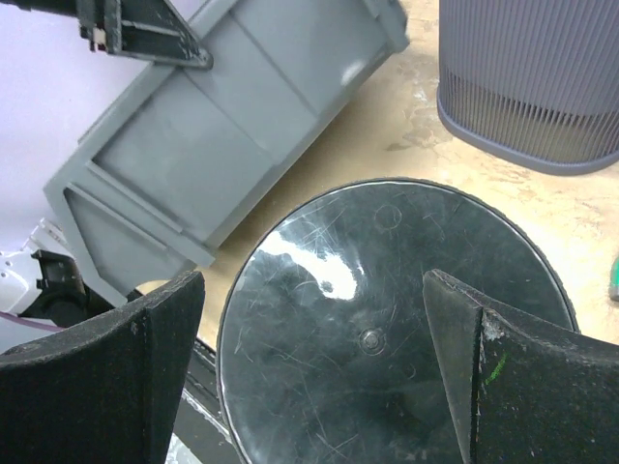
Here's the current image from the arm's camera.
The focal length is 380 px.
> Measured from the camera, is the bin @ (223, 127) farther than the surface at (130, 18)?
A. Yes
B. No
A
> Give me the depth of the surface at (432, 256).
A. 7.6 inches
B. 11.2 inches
A
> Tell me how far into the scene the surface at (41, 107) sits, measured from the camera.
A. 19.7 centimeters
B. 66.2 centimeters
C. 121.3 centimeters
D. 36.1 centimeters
B
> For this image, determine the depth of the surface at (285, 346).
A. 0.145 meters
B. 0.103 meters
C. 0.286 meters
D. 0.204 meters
D
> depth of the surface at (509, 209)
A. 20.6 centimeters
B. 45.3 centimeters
B
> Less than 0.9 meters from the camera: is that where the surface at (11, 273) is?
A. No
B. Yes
B
